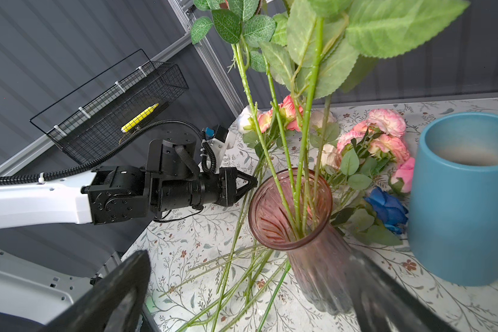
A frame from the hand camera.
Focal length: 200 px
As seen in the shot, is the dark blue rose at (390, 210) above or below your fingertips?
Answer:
above
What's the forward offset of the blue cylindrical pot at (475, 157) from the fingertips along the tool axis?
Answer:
about 0.129 m
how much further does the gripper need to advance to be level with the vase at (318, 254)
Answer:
about 0.102 m
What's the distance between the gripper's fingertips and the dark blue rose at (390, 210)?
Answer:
about 0.322 m
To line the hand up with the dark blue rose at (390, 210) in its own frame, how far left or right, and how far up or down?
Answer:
right: 0.222 m, down: 0.140 m
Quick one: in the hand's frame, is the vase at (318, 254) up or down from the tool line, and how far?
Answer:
down: 0.127 m
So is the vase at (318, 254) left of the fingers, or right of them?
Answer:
right
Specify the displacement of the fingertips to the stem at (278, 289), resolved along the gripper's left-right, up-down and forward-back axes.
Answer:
right: 0.050 m, down: 0.302 m, forward: 0.166 m
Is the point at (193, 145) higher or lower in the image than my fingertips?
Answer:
higher
